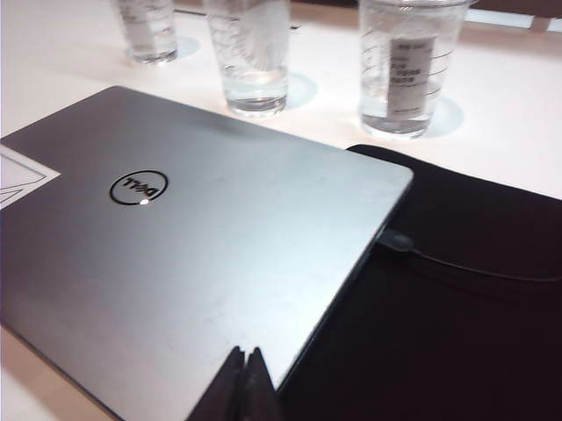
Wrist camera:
Q: To get to the cup, what vertical direction in the photo does the laptop need to move in?
A: up
Q: In this photo, is the gripper on the right or the left side of the laptop?
A: right
